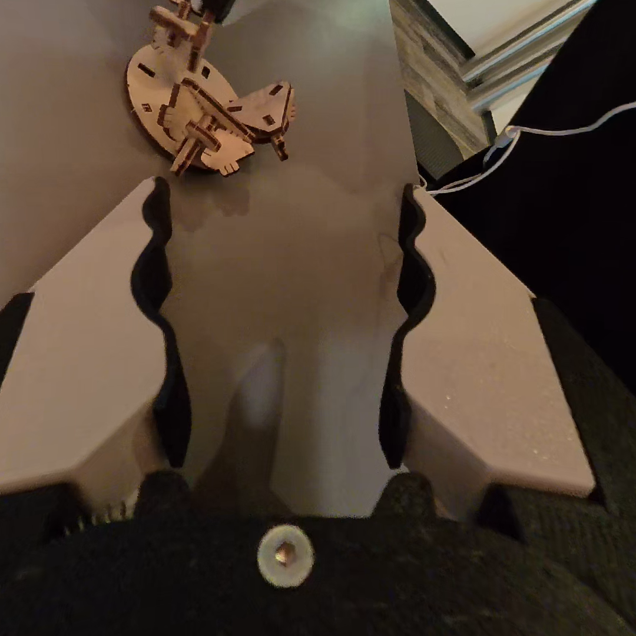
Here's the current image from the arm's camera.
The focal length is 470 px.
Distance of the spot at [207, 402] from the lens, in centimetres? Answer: 15.0
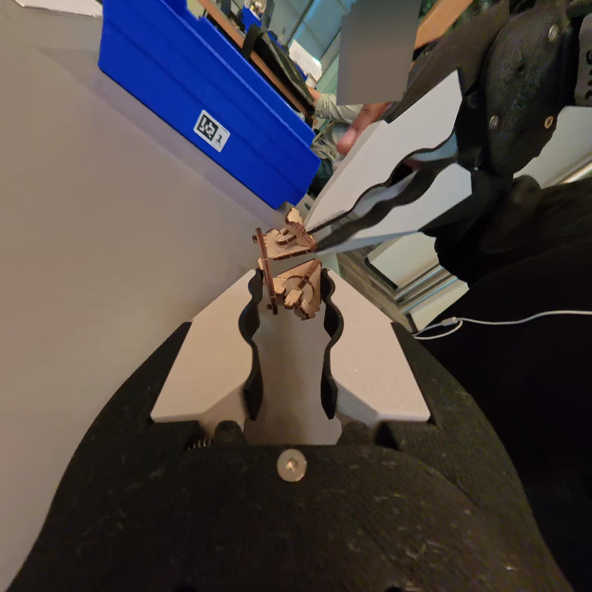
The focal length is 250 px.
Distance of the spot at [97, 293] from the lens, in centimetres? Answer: 14.8
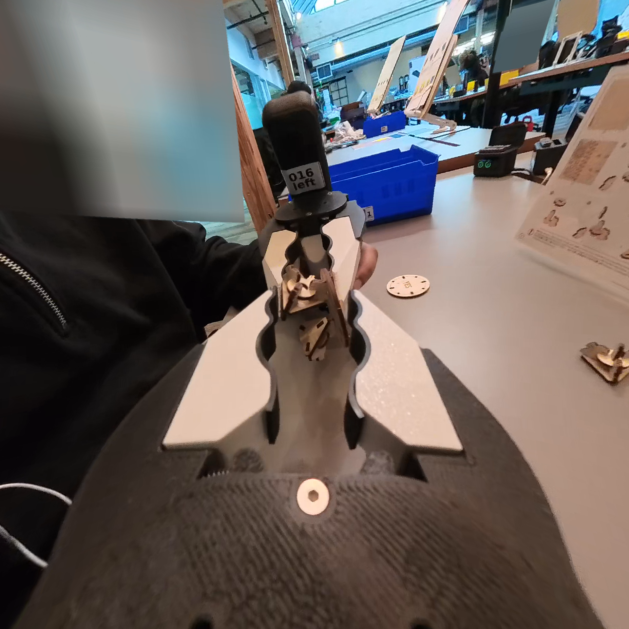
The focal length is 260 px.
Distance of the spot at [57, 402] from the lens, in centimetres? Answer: 20.4
